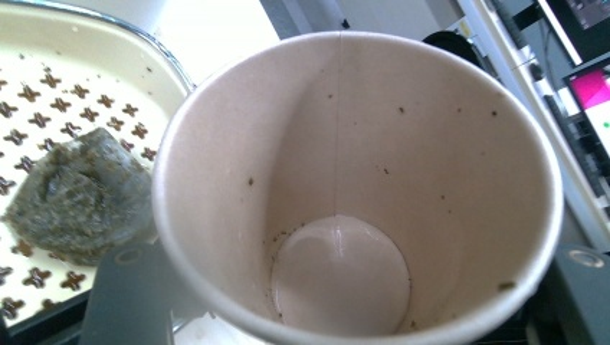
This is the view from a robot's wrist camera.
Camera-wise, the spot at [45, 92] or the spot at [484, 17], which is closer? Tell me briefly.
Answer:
The spot at [45, 92] is nearer.
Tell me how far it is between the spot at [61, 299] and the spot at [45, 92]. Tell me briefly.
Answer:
The distance is about 0.090 m.
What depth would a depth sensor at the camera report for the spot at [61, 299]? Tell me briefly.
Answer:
Roughly 0.117 m from the viewpoint.
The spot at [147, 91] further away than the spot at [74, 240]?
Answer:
yes
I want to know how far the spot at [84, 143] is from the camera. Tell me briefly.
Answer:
I'd estimate 0.138 m.
